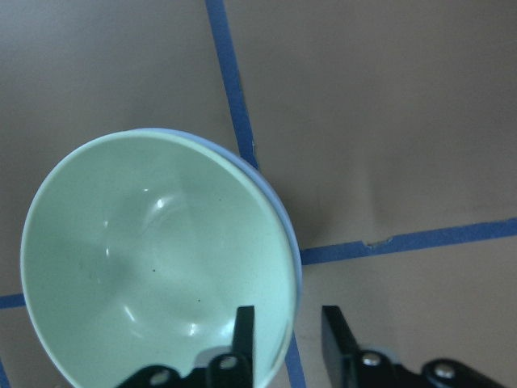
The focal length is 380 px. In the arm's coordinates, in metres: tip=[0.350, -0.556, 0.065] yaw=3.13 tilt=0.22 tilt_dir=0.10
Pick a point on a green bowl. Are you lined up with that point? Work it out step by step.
Green bowl: at (155, 234)
Where the gripper would land: (288, 327)
Error right in the image ≈ -0.086 m
Error up in the image ≈ 0.027 m
Image right, in the arm's axes = (cos(yaw), sin(yaw)) = (cos(3.13), sin(3.13)) = (-1.000, 0.012)
Image up, in the arm's axes = (-sin(yaw), cos(yaw)) = (-0.012, -1.000)
Move = error right · image right + error up · image up = -0.086 · (-1.000, 0.012) + 0.027 · (-0.012, -1.000) = (0.086, -0.028) m
New position = tip + move = (0.350, -0.556) + (0.086, -0.028) = (0.436, -0.584) m
Length of the move = √(0.086² + (-0.028)²) = 0.090 m
Lined up (within 0.02 m)? 0.090 ≥ 0.02, so no
